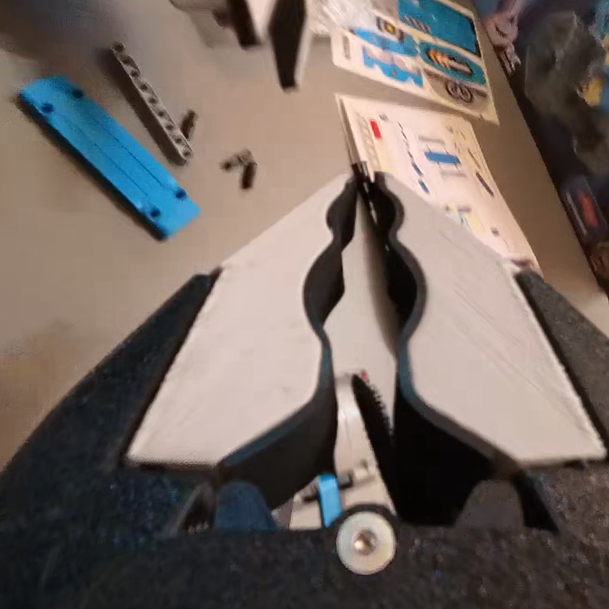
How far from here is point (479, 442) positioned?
0.07 m

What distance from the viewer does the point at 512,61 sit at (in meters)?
0.41

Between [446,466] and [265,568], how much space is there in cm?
3.0

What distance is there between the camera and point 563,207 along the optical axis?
0.41 m

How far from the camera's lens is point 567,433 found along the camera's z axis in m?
0.07

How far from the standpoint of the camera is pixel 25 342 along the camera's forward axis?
21.1 centimetres

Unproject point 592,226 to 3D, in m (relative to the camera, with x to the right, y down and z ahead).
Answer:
(0.250, -0.068, 0.386)

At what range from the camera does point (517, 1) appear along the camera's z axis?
388mm

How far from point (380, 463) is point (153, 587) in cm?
17.6

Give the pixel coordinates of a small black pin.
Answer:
[361,180]

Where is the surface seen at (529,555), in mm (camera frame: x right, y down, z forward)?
(24, 25, 52)

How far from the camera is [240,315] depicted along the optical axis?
0.292ft

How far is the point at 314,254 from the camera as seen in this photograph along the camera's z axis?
0.10m
